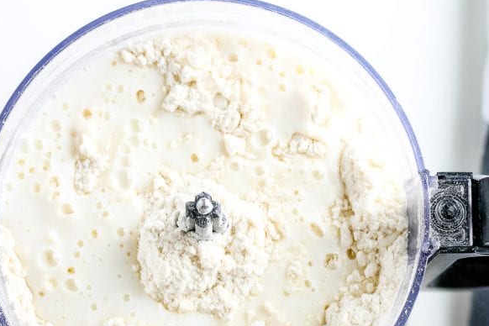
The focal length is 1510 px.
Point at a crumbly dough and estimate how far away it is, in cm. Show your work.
Position in the image: (183, 286)
Edge pixels: (1, 251), (404, 213)
Apparent size = √((404 - 1)² + (251 - 213)²) = 405 px
True size ≈ 15.8 cm
Distance from the camera = focal length × true size / apparent size = 1510 × 15.8 / 405 = 58.9 cm
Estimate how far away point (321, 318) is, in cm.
58.7
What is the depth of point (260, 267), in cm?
58.4
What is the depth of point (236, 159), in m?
0.595
